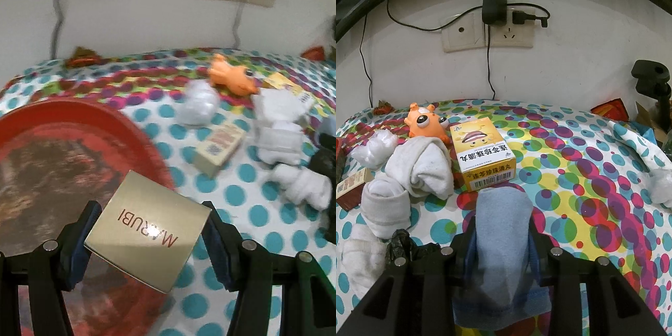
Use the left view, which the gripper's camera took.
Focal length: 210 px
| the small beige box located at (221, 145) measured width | 1.2 inches |
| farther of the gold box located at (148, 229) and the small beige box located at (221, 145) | the small beige box |
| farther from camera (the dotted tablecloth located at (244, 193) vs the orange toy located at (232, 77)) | the orange toy |
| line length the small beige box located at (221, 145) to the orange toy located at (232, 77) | 4.9 inches |
